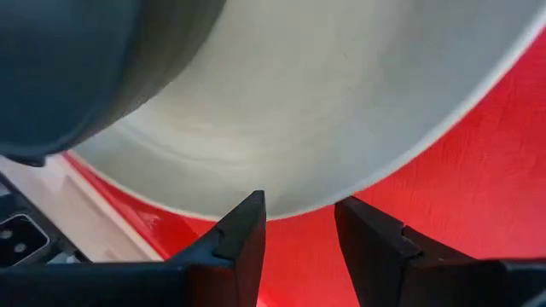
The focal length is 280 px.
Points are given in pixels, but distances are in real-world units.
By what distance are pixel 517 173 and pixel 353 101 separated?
0.226 ft

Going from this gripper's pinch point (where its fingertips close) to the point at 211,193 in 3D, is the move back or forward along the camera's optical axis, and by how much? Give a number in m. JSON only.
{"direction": "forward", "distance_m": 0.025}

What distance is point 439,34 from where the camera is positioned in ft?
0.262

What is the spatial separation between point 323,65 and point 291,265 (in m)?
0.123

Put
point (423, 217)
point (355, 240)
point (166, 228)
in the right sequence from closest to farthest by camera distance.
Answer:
1. point (355, 240)
2. point (423, 217)
3. point (166, 228)

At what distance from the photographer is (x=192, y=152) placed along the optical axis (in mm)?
144

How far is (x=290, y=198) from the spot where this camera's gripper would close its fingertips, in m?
0.006

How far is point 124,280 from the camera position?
3.6cm

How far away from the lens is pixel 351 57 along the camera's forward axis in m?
0.102

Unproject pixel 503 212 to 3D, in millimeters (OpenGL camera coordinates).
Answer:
(92, -24, -113)

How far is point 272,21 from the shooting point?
0.350 feet

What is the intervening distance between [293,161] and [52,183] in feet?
0.841

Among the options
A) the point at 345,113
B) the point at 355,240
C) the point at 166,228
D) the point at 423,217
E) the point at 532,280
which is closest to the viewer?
the point at 532,280

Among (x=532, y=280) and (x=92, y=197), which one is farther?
(x=92, y=197)

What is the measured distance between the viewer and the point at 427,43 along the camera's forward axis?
83 mm

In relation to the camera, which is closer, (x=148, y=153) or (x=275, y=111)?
(x=275, y=111)

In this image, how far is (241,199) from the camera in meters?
0.129

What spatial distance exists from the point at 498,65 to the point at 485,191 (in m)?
0.069

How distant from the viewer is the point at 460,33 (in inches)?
2.94

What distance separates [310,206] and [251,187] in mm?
40

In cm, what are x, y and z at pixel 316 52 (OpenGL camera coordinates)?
(1.5, 3.9, -10.6)

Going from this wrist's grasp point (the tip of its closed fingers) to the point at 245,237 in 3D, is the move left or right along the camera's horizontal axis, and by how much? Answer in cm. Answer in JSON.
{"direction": "left", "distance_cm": 1.9}

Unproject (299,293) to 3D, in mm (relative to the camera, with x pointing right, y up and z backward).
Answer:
(14, -91, -181)

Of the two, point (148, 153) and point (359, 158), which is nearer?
point (359, 158)

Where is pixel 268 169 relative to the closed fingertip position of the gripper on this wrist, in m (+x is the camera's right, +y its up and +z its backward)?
(-0.015, 0.012, -0.019)

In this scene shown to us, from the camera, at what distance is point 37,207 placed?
0.288 m

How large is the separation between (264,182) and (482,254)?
0.339 feet
